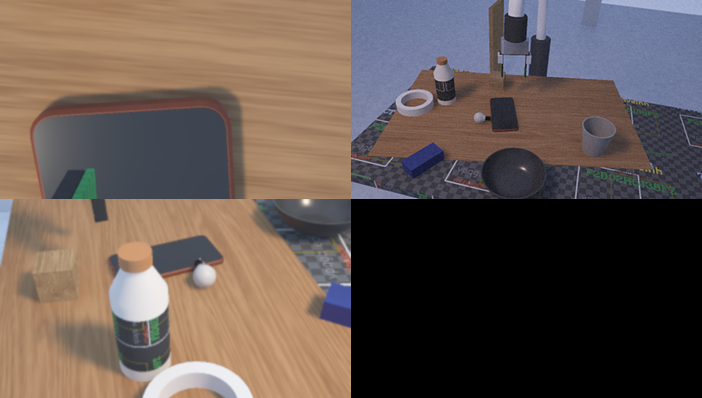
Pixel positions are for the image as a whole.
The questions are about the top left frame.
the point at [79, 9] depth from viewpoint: 17.5 cm
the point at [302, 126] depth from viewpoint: 18.4 cm
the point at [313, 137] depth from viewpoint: 18.6 cm
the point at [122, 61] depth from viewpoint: 18.0 cm
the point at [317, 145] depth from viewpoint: 18.7 cm
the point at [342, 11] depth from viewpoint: 17.0 cm
